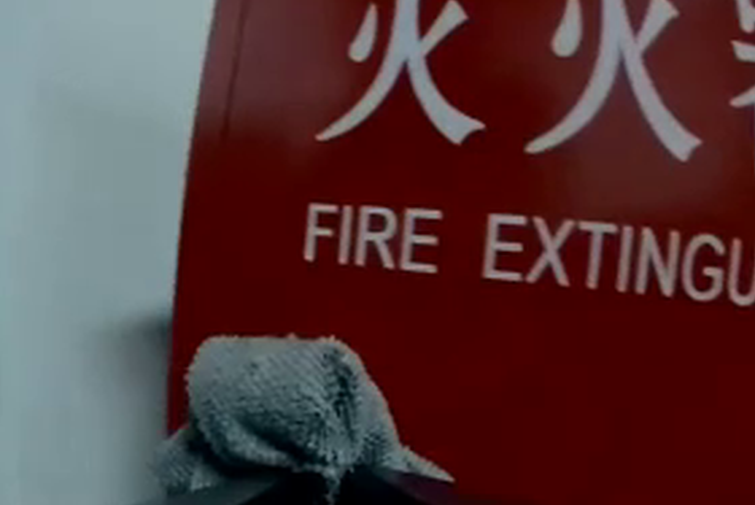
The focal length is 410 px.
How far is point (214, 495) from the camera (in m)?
0.079
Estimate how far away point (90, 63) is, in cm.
25.9
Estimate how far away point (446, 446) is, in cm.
11.0
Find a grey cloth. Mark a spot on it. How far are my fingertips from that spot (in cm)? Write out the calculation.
Where the fingertips would meet: pixel (312, 458), depth: about 10.7 cm
Grey cloth: pixel (276, 401), depth: about 9.7 cm
Ahead = object depth - fingertip depth = 9.7 - 10.7 = -1.0 cm
Right of the fingertips: about -0.8 cm
Down from the fingertips: about -2.0 cm
Distance = sqrt(ahead^2 + right^2 + down^2) = sqrt((-1.0)^2 + (-0.8)^2 + (-2.0)^2) = 2.4 cm
